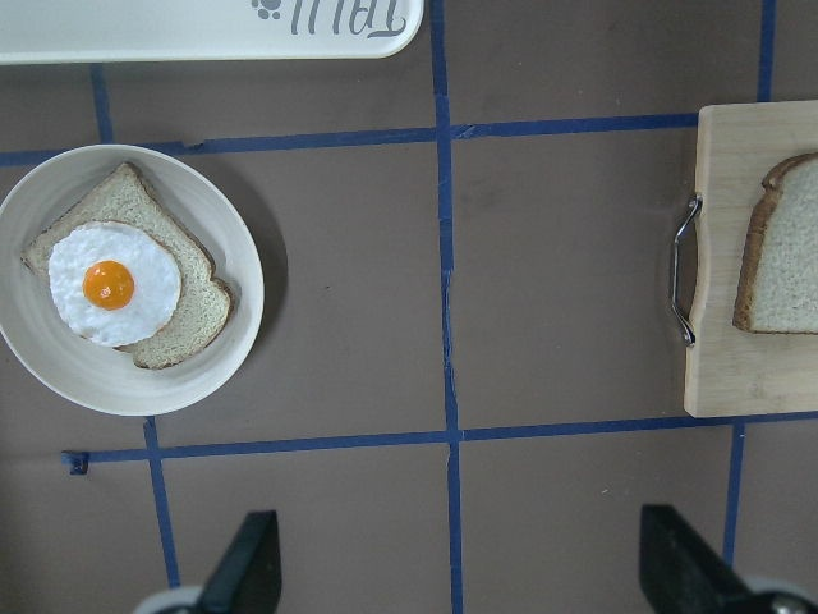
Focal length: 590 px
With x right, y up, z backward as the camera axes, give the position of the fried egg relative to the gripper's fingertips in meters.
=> -0.221, 0.076, -0.261
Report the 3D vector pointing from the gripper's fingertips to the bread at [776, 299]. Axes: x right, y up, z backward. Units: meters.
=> 0.260, 0.063, -0.281
